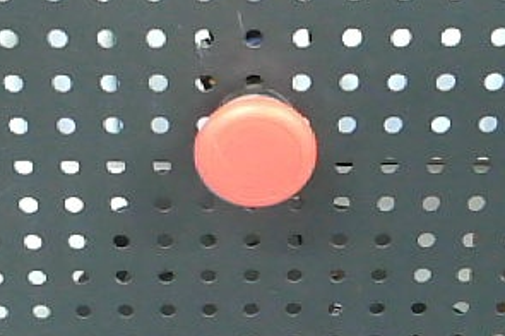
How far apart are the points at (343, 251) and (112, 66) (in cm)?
10.8
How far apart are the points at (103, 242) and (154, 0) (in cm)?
9.3
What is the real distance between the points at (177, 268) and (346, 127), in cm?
8.2
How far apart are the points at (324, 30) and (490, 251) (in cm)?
10.8
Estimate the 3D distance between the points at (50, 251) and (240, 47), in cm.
10.5
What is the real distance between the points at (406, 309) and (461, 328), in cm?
2.4
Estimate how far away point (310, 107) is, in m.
0.281
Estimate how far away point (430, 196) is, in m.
0.295
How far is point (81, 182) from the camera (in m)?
0.295
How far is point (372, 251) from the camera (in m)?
0.306
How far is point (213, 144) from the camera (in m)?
0.262
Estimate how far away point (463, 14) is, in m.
0.267
